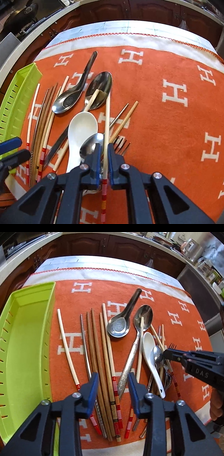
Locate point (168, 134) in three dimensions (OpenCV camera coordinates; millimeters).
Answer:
(78, 29, 129)

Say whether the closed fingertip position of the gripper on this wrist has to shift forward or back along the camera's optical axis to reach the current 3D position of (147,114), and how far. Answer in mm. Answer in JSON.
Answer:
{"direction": "forward", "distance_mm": 19}

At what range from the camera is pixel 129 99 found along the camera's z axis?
15.9 centimetres

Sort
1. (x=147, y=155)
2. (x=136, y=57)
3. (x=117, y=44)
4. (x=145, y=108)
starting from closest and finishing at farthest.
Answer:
(x=147, y=155), (x=145, y=108), (x=136, y=57), (x=117, y=44)

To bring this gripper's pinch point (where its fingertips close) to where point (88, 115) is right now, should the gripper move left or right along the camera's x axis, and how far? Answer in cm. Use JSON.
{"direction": "left", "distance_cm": 2.3}

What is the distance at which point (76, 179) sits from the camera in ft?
0.194

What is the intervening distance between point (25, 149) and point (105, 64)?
20.2 cm

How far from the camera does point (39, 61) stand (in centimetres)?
27.9

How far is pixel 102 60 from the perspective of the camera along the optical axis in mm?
201

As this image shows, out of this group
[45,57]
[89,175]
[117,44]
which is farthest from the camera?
[45,57]

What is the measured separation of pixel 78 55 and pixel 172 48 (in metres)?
0.232

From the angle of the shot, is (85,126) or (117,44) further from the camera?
(117,44)

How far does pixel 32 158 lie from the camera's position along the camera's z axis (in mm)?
148

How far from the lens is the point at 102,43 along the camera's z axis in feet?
0.750

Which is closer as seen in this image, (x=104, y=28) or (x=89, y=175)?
(x=89, y=175)

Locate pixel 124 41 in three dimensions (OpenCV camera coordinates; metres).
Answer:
(0.033, -0.172, 0.215)

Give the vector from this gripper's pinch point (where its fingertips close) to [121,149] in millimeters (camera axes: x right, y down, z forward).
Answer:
(22, 5, 8)

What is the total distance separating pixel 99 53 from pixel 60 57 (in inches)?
4.84

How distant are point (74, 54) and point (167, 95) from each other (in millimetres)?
237

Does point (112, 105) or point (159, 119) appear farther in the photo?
point (112, 105)

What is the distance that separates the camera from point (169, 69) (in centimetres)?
16.6

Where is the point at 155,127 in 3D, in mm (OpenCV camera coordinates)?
(60, 20, 137)

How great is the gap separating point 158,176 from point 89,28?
44.8cm

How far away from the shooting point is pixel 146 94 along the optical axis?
0.156 meters

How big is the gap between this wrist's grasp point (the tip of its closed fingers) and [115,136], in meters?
0.023

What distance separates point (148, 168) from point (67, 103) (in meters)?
0.161

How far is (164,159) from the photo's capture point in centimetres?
11.8
